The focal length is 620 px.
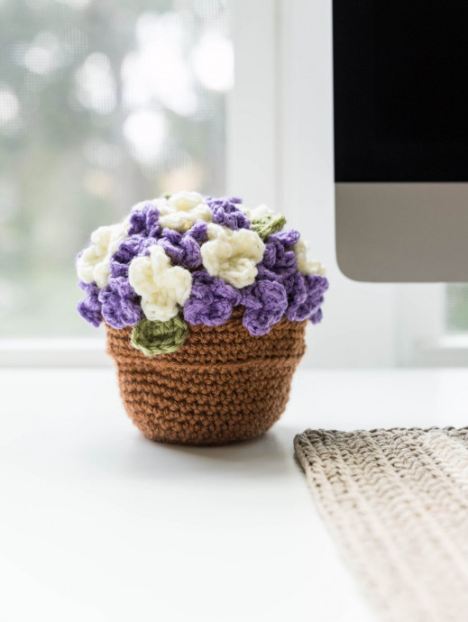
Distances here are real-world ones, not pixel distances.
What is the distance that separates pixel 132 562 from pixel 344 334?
1.98 feet

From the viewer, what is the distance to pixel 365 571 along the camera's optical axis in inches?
9.3

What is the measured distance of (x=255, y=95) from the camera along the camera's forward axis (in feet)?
2.72

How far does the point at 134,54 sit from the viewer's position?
0.88 meters

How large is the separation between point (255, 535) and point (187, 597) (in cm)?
6

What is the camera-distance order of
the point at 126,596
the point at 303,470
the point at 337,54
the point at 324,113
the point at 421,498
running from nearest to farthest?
the point at 126,596 → the point at 421,498 → the point at 303,470 → the point at 337,54 → the point at 324,113

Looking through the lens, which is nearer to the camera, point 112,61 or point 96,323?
point 96,323

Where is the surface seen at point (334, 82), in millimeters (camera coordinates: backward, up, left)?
(-469, 174, -77)

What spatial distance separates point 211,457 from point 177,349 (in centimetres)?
8

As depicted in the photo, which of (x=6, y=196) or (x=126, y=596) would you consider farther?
(x=6, y=196)

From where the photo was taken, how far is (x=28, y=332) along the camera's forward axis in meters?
0.93

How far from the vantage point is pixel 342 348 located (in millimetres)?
835

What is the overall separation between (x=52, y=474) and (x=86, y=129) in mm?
624

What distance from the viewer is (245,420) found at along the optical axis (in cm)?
44

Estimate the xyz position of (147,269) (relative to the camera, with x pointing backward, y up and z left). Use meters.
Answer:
(-0.39, 0.03, 0.06)

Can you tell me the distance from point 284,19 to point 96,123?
0.98 ft

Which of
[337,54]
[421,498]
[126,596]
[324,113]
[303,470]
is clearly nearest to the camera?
[126,596]

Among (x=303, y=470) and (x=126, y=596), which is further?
(x=303, y=470)

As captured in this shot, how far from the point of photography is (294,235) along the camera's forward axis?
1.45ft

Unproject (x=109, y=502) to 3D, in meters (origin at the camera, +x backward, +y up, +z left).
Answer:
(-0.34, -0.11, 0.07)

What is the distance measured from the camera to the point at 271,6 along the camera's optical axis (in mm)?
813

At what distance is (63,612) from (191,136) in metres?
0.75

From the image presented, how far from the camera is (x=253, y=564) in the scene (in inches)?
10.3
